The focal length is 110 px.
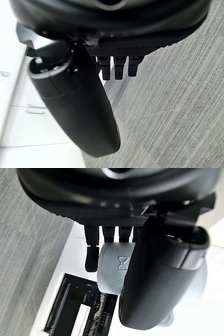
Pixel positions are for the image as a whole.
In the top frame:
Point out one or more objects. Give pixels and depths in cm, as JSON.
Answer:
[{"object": "grey striped floor", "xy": [174, 116], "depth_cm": 58.2}, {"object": "slim handle", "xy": [35, 112], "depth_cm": 89.0}]

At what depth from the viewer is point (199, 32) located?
59.5 centimetres

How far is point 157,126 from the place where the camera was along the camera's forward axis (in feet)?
2.090

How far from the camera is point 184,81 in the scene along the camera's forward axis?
59.0 cm

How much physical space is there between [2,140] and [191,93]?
1.400 m

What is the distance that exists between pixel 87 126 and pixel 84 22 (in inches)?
2.10

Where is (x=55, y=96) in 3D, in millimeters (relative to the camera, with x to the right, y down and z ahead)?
(-27, 5, 50)

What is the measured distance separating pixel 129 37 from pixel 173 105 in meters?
0.659

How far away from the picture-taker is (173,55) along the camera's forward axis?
0.677 meters

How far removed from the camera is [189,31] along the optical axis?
0.172 ft

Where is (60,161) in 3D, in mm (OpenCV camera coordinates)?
(-492, 714, 977)

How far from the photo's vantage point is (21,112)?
836 mm

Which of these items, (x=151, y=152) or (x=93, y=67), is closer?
(x=93, y=67)

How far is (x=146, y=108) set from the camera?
2.365 ft

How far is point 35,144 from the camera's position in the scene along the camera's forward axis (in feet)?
3.247

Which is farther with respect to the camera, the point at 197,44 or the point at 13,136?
the point at 13,136

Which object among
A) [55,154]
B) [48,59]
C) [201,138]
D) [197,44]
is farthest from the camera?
[55,154]

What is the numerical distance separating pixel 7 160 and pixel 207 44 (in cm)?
156.3
